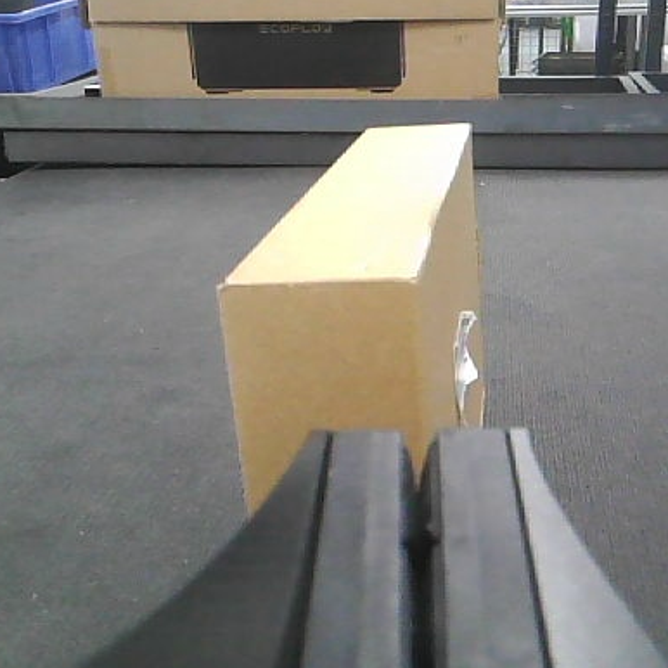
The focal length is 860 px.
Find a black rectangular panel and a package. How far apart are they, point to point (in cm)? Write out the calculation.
Black rectangular panel: at (298, 57), depth ≈ 97.0 cm
Package: at (362, 300), depth ≈ 20.3 cm
Difference across the image ≈ 24.6 cm
Depth difference = 97.0 − 20.3 = 76.7 cm
Straight-line distance = √(difference across the image² + depth difference²) = √(24.6² + 76.7²) = 80.5 cm
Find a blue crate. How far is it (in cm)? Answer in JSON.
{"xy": [16, 38], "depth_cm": 159.0}
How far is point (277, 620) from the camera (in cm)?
7.5
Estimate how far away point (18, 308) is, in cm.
60.9
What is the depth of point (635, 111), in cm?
92.3
